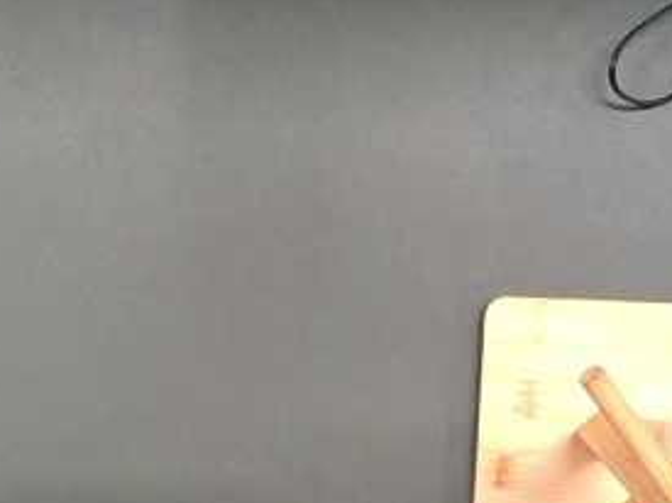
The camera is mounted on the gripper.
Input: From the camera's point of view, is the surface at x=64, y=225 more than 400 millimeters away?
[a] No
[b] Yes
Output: b
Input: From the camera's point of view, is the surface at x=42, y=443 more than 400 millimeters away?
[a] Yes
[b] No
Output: a
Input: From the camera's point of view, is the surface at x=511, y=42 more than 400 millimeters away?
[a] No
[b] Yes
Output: b
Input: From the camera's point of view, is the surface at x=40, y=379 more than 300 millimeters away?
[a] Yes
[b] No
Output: a
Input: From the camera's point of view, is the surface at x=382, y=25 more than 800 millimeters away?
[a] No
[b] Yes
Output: a
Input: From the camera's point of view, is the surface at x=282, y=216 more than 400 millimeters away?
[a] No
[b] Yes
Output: b
